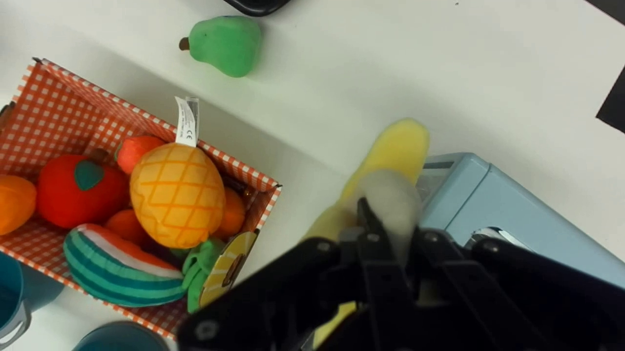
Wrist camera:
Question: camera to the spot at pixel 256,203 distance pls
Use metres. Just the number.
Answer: 0.397

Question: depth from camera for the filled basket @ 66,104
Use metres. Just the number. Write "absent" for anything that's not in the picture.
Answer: 0.380

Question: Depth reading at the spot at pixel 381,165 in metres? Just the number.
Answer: 0.171

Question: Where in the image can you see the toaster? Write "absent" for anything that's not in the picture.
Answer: 542,219

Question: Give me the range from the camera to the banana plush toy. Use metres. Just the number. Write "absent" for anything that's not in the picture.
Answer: 0.174

